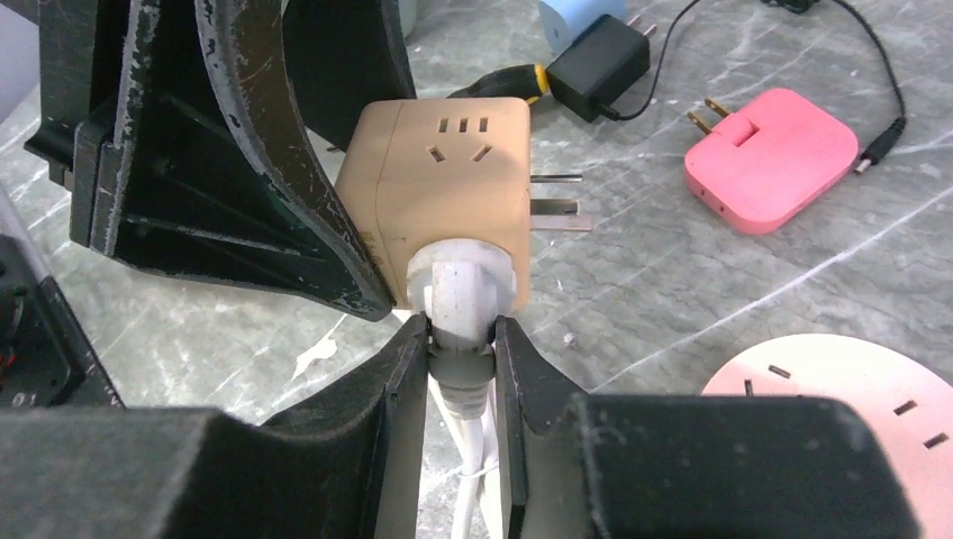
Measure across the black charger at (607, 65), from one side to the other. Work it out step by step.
True size ≈ 4.0 cm
Opposite edges: (580, 36), (628, 87)
Size in the image = √((628 - 580)² + (87 - 36)²) = 70 px
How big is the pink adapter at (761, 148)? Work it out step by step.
True size ≈ 6.7 cm
Opposite edges: (711, 207), (805, 99)
Size in the image = √((805 - 711)² + (207 - 99)²) = 143 px
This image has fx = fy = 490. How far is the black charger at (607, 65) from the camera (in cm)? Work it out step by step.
Distance from the camera = focal length × true size / size in the image = 490 × 4.0 / 70 = 28.0 cm
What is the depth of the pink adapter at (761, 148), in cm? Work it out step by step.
Distance from the camera = focal length × true size / size in the image = 490 × 6.7 / 143 = 23.0 cm
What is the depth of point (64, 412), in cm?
3.3
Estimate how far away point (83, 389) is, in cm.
34.6
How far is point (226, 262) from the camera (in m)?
0.144
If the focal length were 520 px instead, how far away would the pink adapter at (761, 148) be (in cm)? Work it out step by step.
Distance from the camera = focal length × true size / size in the image = 520 × 6.7 / 143 = 24.4 cm
